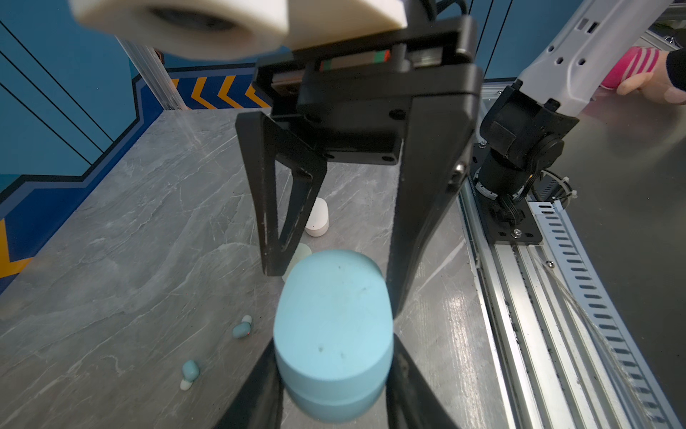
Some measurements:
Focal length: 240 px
Question: What depth would a depth sensor at the camera report for the spot at pixel (74,190) (inches)? Tell me briefly.
Answer: Approximately 19.3 inches.

Question: Does the pale blue oval charging case at (334,334) or the spot at pixel (530,326) sit farther from the camera? Tell me briefly.
Answer: The spot at pixel (530,326).

Question: How far does the camera sit from the spot at pixel (604,219) (inches)? Answer in a sentence.
Answer: It's 13.7 inches away.

Question: Give me the depth of the spot at pixel (549,380). In inches, please. Tell me briefly.
Answer: Somewhere near 10.0 inches.

Question: Find the distance between the spot at pixel (220,310) and the camera. In inches, please. Answer in a sentence.
Answer: The camera is 12.8 inches from the spot at pixel (220,310).

Question: Along the viewing direction, how far away is the spot at pixel (618,136) (inches)? Answer in a sentence.
Answer: It's about 17.3 inches away.

Question: Give me the range from the camera to the spot at pixel (409,323). In inches, please. Answer in a sentence.
Answer: That's 11.6 inches.

